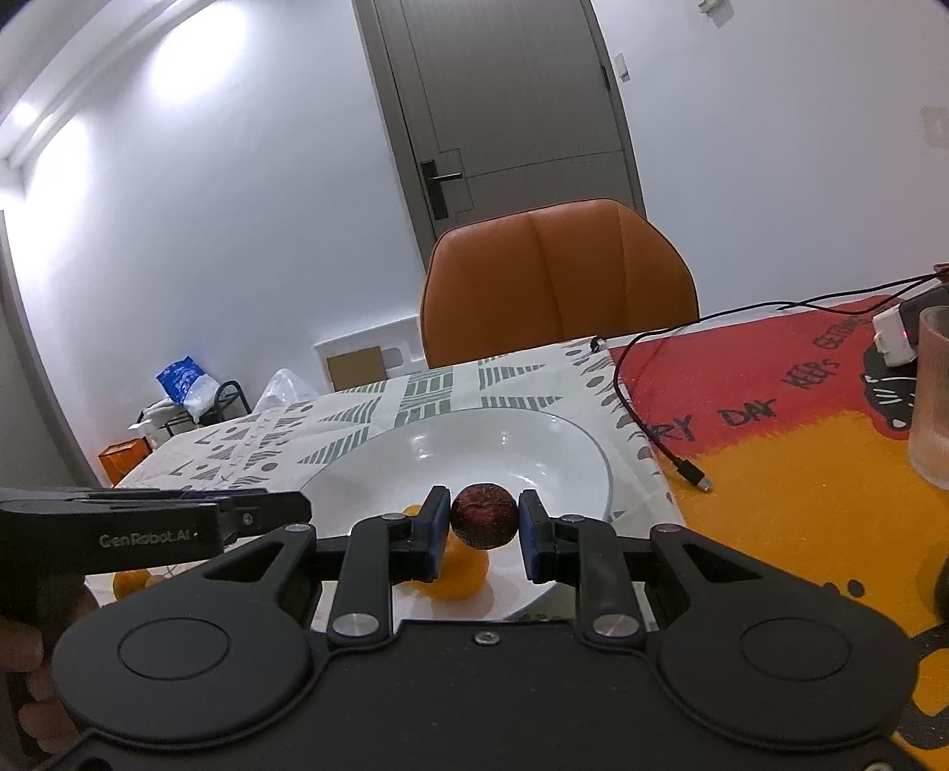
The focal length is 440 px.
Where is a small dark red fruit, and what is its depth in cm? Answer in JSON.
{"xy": [482, 509], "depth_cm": 12.0}
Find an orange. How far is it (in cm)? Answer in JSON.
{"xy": [462, 574], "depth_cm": 20.1}
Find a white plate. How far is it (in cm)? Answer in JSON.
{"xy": [519, 451], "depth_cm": 30.0}
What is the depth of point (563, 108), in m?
1.397
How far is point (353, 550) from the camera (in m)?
0.079
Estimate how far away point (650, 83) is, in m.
1.073
